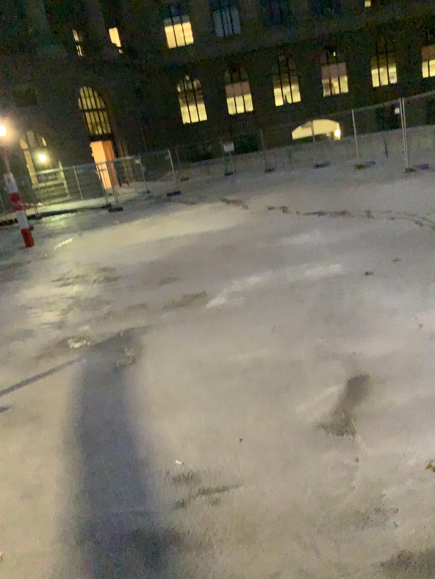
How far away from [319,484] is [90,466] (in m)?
1.33

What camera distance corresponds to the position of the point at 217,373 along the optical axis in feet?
12.2

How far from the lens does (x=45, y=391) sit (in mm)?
3875

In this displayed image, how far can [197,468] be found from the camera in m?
2.65

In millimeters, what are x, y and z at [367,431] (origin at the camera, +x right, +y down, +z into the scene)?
(833, 825, 2672)

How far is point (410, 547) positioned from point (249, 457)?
93cm

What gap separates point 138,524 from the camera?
2.35m

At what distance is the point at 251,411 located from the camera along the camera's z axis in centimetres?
310

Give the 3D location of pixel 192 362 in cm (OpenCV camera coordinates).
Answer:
(-20, 65, 398)

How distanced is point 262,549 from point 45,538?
3.55 feet

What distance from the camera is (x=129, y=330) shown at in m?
4.97

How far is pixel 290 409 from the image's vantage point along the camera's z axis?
305 centimetres

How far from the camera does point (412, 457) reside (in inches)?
95.2

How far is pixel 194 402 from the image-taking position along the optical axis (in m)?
3.32

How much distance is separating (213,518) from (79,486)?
836 millimetres

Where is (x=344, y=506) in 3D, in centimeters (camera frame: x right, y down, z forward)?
(59, 103, 222)
